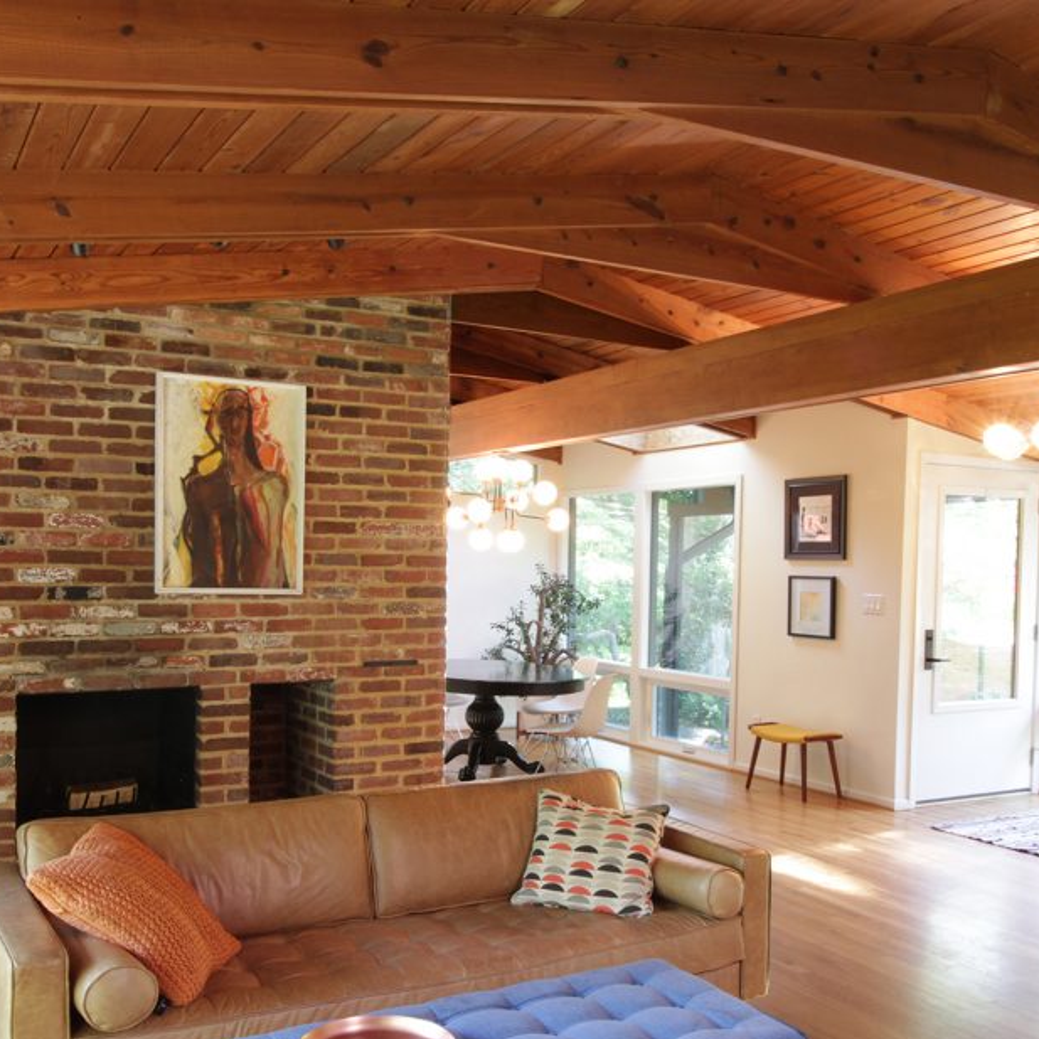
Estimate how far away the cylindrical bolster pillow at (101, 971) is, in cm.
268.4
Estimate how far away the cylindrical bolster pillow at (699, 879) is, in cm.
357.2
